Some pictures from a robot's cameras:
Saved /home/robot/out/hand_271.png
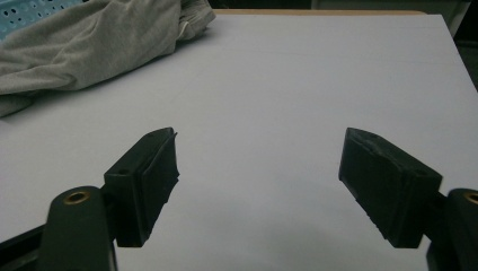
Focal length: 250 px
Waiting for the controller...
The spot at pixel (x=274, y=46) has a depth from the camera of 33.9 centimetres.
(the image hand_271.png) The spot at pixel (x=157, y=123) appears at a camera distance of 23.3 centimetres.
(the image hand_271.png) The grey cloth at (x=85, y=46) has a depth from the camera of 27.0 centimetres.
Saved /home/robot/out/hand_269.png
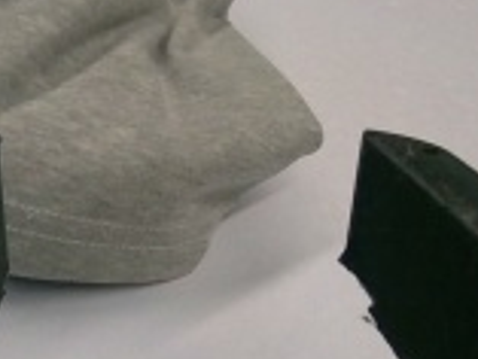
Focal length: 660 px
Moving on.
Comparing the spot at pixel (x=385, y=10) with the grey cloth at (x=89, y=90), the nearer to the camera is the grey cloth at (x=89, y=90).
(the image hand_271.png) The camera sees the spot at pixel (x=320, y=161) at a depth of 18.0 centimetres.
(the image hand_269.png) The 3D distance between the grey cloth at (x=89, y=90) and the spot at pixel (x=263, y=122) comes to 4.9 centimetres.
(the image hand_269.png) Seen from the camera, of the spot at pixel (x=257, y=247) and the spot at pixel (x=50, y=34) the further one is the spot at pixel (x=257, y=247).
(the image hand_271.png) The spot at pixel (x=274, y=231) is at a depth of 14.4 centimetres.
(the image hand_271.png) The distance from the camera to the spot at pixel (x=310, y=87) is 25.2 centimetres.
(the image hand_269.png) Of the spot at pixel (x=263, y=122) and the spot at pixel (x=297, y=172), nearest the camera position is the spot at pixel (x=263, y=122).
